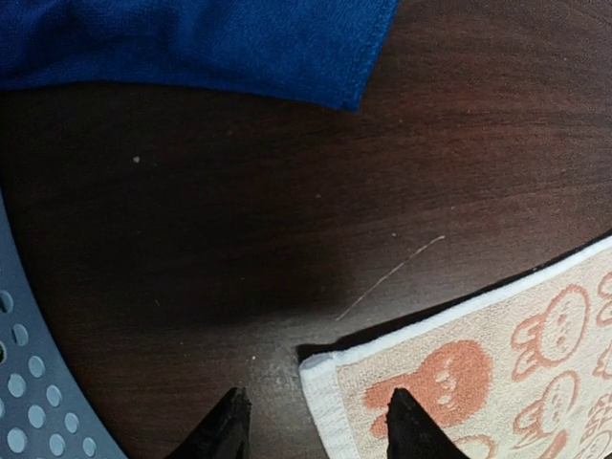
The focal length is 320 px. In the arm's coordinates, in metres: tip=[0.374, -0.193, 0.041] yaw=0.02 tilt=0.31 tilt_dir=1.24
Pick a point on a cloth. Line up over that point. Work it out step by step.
Cloth: at (509, 368)
Spot straight below the gripper: (309, 360)
Error right in the image ~ 0.105 m
Error up in the image ~ -0.020 m
Image right, in the arm's axes = (cos(yaw), sin(yaw)) = (cos(0.02), sin(0.02)) = (1.000, 0.020)
Image up, in the arm's axes = (-sin(yaw), cos(yaw)) = (-0.020, 1.000)
Move = error right * image right + error up * image up = 0.105 * (1.000, 0.020) + (-0.020) * (-0.020, 1.000) = (0.105, -0.018) m
Target = tip + move = (0.374, -0.193) + (0.105, -0.018) = (0.479, -0.211) m
Length of the move = sqrt(0.105**2 + (-0.018)**2) = 0.107 m
Lined up before moving (within 0.02 m)? 0.107 >= 0.02, so no
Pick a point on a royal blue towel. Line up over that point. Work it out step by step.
Royal blue towel: at (296, 50)
Spot straight below the gripper: (309, 360)
Error right in the image ~ -0.006 m
Error up in the image ~ 0.114 m
Image right, in the arm's axes = (cos(yaw), sin(yaw)) = (cos(0.02), sin(0.02)) = (1.000, 0.020)
Image up, in the arm's axes = (-sin(yaw), cos(yaw)) = (-0.020, 1.000)
Move = error right * image right + error up * image up = -0.006 * (1.000, 0.020) + 0.114 * (-0.020, 1.000) = (-0.008, 0.114) m
Target = tip + move = (0.374, -0.193) + (-0.008, 0.114) = (0.366, -0.079) m
Length of the move = sqrt((-0.008)**2 + 0.114**2) = 0.114 m
Lined up before moving (within 0.02 m)? 0.114 >= 0.02, so no
